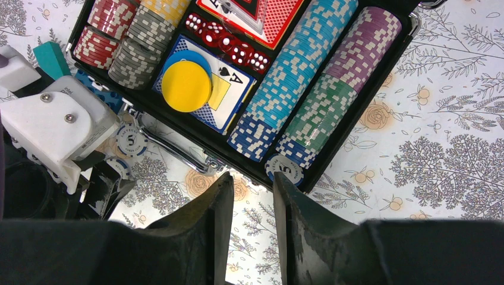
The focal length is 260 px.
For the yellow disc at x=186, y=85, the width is 4.9 cm.
